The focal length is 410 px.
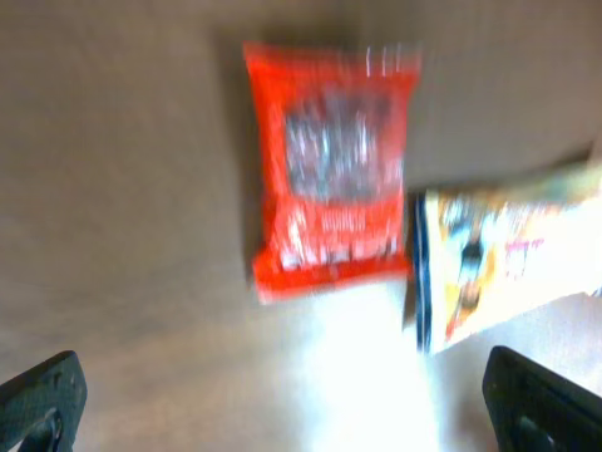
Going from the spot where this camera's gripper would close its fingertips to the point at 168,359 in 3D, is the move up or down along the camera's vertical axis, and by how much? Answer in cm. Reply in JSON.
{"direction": "down", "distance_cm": 6.5}

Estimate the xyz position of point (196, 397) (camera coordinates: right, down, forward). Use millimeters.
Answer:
(-82, 134, 314)

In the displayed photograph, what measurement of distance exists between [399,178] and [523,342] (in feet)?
0.936

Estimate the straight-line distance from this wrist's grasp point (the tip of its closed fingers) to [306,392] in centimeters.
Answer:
28.3

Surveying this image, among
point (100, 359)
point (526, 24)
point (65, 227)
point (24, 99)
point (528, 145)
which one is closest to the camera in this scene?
point (24, 99)

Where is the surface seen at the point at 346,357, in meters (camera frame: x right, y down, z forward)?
(0.040, 0.116, 0.362)

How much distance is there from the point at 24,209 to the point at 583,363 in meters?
0.611

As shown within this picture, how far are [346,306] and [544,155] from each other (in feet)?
0.774

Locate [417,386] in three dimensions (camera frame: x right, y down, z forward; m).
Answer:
(0.115, 0.159, 0.406)

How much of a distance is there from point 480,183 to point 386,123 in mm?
139

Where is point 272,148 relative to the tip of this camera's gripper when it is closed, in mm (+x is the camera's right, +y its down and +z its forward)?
(-14, -82, 160)

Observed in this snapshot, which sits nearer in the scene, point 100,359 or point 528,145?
point 100,359

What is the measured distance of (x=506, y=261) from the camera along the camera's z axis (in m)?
0.365

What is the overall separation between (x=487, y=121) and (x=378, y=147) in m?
0.132

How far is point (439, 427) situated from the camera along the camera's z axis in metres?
0.438

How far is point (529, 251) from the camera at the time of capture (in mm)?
374

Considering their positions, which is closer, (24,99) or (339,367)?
(24,99)

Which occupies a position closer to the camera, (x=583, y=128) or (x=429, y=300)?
(x=429, y=300)

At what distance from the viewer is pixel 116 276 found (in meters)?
0.267

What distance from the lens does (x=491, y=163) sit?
364 millimetres

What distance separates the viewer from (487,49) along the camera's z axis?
330 millimetres

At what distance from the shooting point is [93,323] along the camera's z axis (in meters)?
0.269

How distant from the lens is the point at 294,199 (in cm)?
27.4

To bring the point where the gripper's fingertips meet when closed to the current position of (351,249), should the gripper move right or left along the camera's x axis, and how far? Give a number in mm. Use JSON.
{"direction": "right", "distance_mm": 42}

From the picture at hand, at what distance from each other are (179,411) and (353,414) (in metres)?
0.163

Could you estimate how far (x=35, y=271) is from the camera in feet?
0.809

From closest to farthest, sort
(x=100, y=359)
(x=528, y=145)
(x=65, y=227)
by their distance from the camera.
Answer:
(x=65, y=227), (x=100, y=359), (x=528, y=145)
